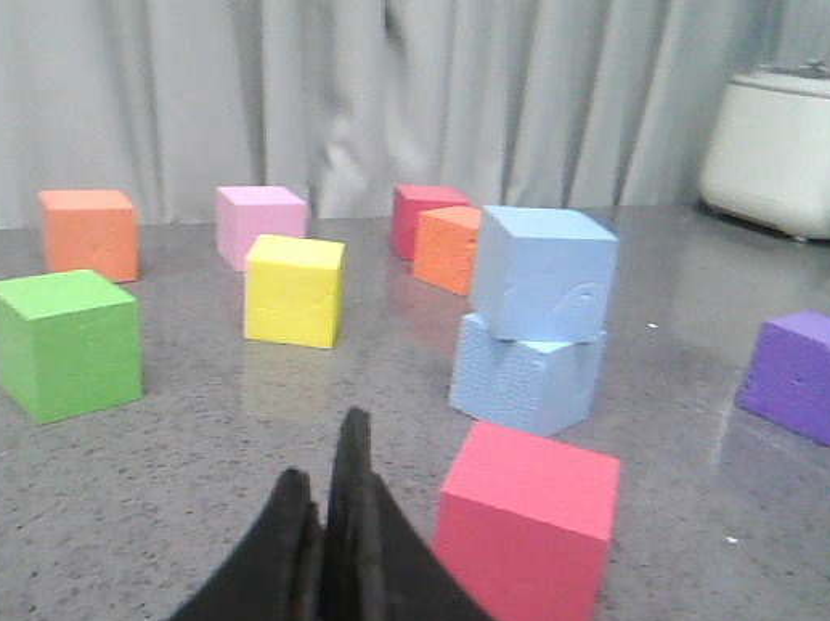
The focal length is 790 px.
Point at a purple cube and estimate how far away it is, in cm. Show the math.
Pixel: (798, 373)
Endpoints: (789, 428), (827, 317)
Size in pixels = √((827 − 789)² + (428 − 317)²) = 117 px
Actual size ≈ 7.8 cm
Distance = focal length × actual size / size in pixels = 790 × 7.8 / 117 = 52.7 cm
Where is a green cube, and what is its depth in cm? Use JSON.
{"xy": [65, 328], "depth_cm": 41.0}
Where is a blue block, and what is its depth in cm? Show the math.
Pixel: (546, 260)
Endpoints: (475, 271), (613, 278)
Size in pixels = √((613 − 475)² + (278 − 271)²) = 138 px
Actual size ≈ 7.7 cm
Distance = focal length × actual size / size in pixels = 790 × 7.7 / 138 = 44.1 cm
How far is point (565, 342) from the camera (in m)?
0.441
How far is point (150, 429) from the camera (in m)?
0.429
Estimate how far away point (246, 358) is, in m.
0.520
